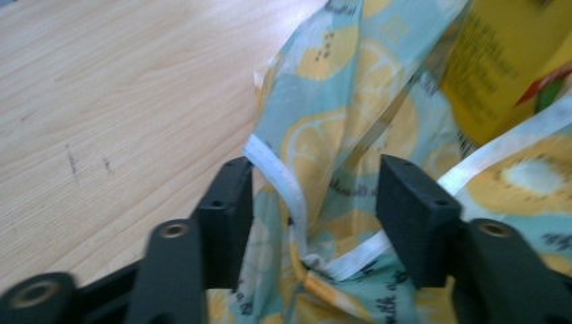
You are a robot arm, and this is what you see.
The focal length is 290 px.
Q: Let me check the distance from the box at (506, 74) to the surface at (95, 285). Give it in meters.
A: 0.151 metres
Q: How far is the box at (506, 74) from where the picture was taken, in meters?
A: 0.115 metres
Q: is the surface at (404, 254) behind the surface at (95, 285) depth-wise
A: Yes
